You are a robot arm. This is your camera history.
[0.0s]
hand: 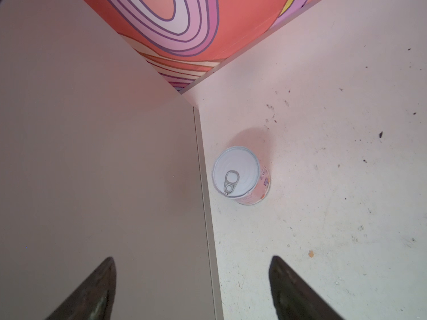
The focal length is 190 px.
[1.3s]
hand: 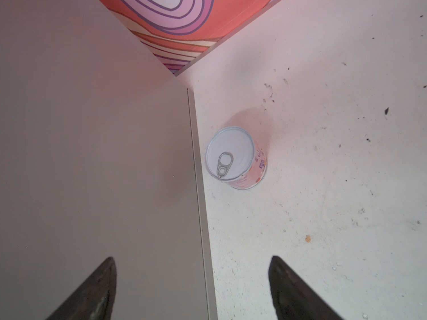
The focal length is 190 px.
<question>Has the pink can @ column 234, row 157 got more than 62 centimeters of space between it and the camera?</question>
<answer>No.</answer>
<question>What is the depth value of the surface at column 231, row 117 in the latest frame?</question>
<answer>It's 35.7 centimeters away.</answer>
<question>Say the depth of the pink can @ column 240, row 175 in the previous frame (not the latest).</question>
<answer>The depth is 28.3 centimeters.</answer>
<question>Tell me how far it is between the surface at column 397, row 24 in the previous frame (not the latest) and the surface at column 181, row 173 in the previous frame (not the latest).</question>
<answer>I'd say 37.1 centimeters.</answer>
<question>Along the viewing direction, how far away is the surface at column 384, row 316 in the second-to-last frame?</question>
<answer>22.5 centimeters from the camera.</answer>
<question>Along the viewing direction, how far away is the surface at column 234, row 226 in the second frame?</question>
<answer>Estimated at 30.0 centimeters.</answer>
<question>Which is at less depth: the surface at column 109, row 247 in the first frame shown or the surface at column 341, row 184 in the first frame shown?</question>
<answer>The surface at column 109, row 247 in the first frame shown, it seems.</answer>
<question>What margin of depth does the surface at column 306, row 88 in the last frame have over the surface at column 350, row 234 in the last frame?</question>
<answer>Close to 6.9 centimeters.</answer>
